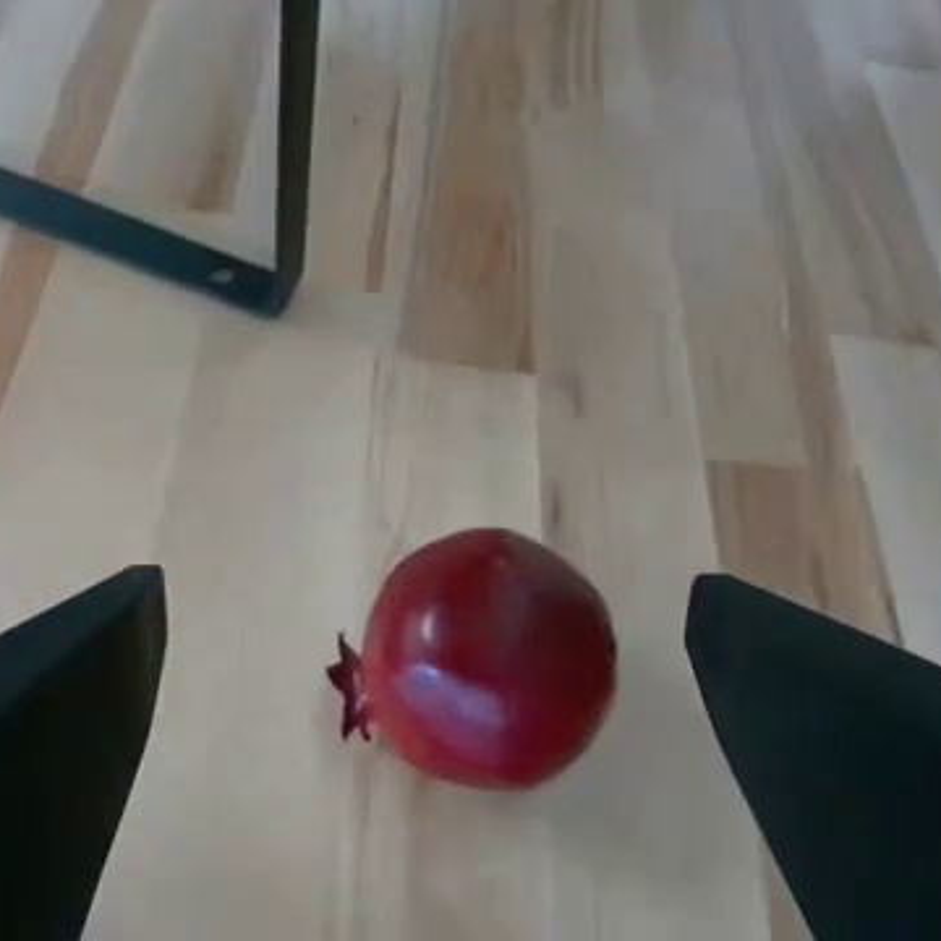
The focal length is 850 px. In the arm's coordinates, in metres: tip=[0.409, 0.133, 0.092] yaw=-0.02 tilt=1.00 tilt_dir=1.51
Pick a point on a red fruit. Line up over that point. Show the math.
Red fruit: at (477, 680)
Going straight down, the gripper lands at: (398, 766)
Offset right in the image ≈ 0.012 m
Offset up in the image ≈ 0.008 m
Image right, in the arm's axes = (cos(yaw), sin(yaw)) = (cos(-0.02), sin(-0.02)) = (1.000, -0.020)
Image up, in the arm's axes = (-sin(yaw), cos(yaw)) = (0.020, 1.000)
Move = offset right × image right + offset up × image up = 0.012 × (1.000, -0.020) + 0.008 × (0.020, 1.000) = (0.012, 0.008) m
Target = tip + move = (0.409, 0.133) + (0.012, 0.008) = (0.421, 0.141) m
Distance to move = √(0.012² + 0.008²) = 0.014 m
Lined up to begin with (within 0.02 m)? 0.014 < 0.02, so yes
